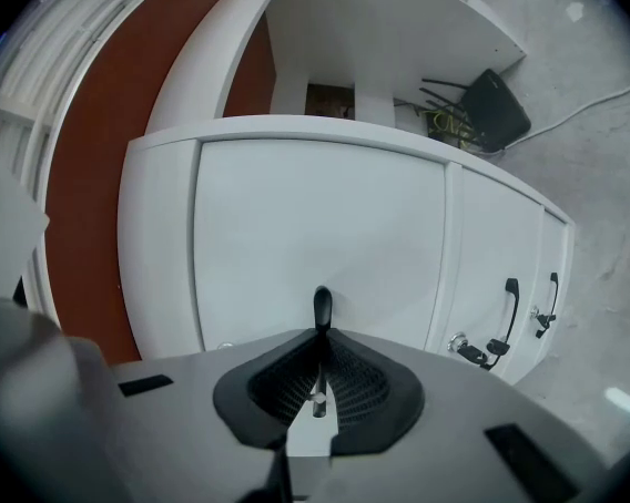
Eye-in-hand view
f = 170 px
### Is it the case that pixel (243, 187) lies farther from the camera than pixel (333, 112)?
Nope.

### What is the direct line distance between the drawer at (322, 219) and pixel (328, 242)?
0.016 m.

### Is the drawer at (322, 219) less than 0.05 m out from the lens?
Nope.

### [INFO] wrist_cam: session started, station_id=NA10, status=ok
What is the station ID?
The station ID is NA10.

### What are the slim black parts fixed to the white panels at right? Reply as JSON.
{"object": "handles"}

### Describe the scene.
A wide, curved view shows a white piece of furniture from close up, with a grey floor on the right and a reddish-brown surface on the left. A black device with thin prongs sits beyond the furniture near the top right. The grey and black gripper fills the bottom of the photo.

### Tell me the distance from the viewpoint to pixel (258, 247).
0.115 m.

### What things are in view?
There is white furniture with black handles and metal locks, a black device with thin prongs, a pale cable, a reddish-brown surface, a grey floor and the gripper.

